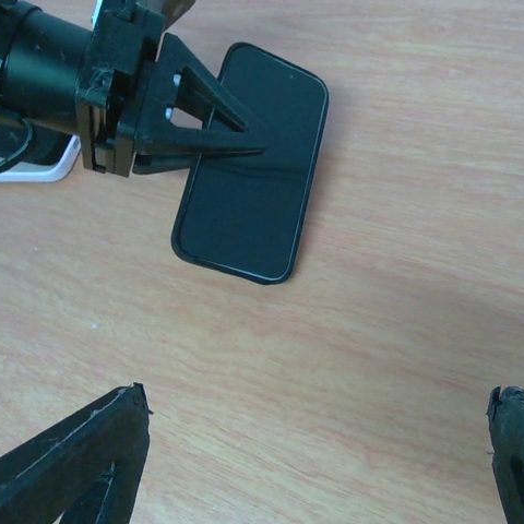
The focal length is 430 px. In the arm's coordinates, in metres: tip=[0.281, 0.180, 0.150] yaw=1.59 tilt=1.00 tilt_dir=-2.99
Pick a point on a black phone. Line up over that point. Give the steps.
Black phone: at (254, 207)
Where the gripper would land: (375, 465)
Error right in the image ≈ -0.061 m
Error up in the image ≈ 0.142 m
Image right, in the arm's axes = (cos(yaw), sin(yaw)) = (cos(1.59), sin(1.59)) = (-0.019, 1.000)
Image up, in the arm's axes = (-sin(yaw), cos(yaw)) = (-1.000, -0.019)
Move = error right * image right + error up * image up = -0.061 * (-0.019, 1.000) + 0.142 * (-1.000, -0.019) = (-0.141, -0.064) m
New position = tip + move = (0.281, 0.180) + (-0.141, -0.064) = (0.140, 0.116) m
Length of the move = sqrt((-0.141)^2 + (-0.064)^2) = 0.155 m
Lined up to begin with (within 0.02 m)? 0.155 >= 0.02, so no
